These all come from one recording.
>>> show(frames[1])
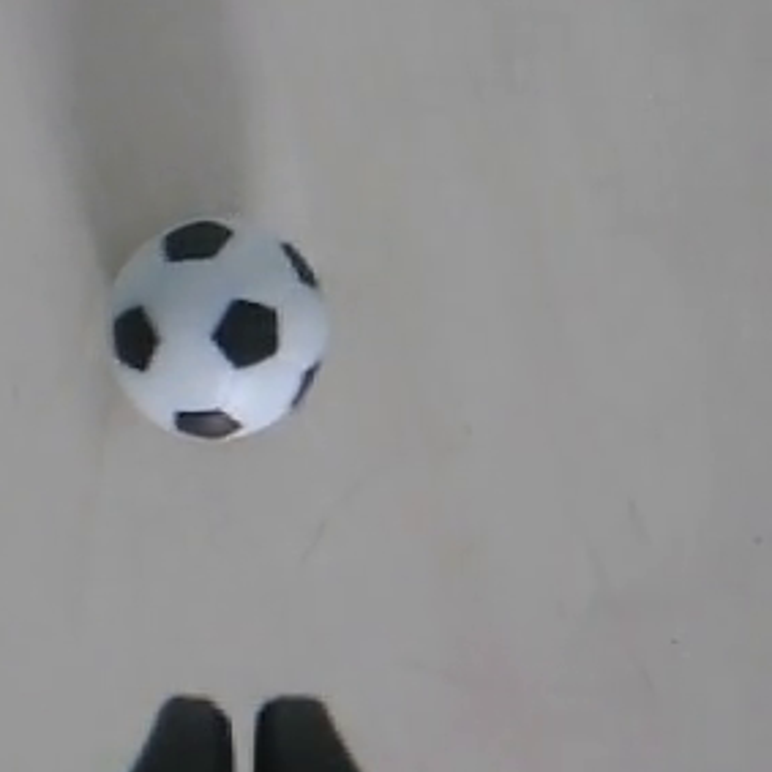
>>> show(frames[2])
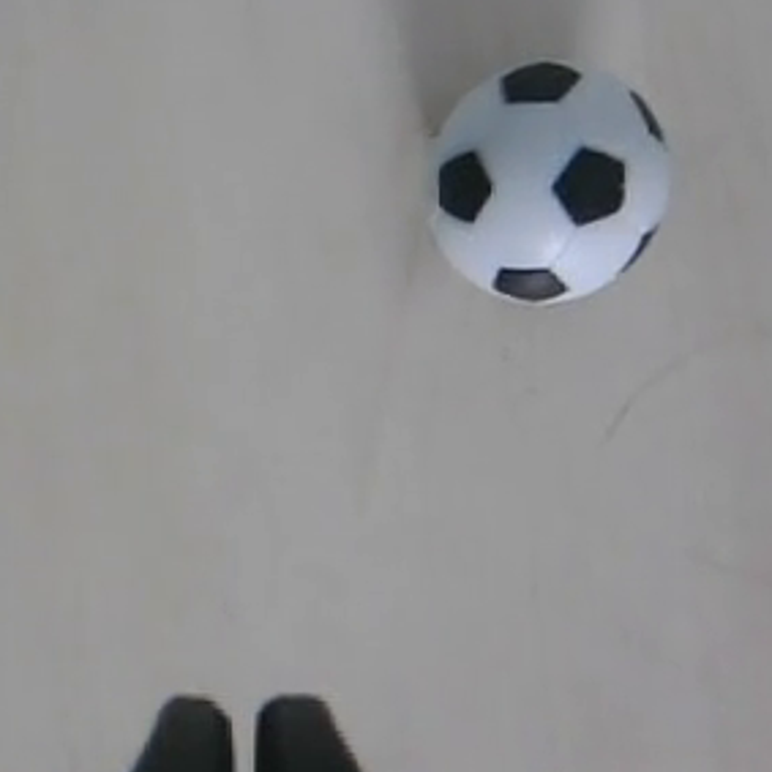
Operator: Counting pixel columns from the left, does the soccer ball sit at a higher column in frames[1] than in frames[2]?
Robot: no
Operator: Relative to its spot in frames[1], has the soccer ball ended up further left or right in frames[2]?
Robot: right
